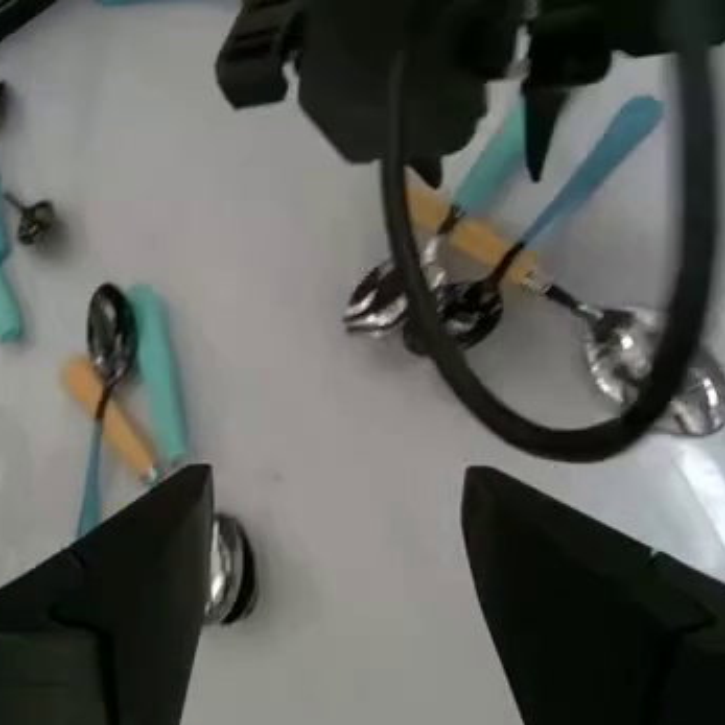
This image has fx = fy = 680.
Prompt: If I widen the canvas only on the side where the thin teal handle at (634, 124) lies relative to the gripper, do I extend the left or right edge? Return JSON.
Response: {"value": "right"}

Prompt: Starting from the middle of the photo, should the arm slide right or left to touch the thin teal handle? Return JSON.
Response: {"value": "right"}

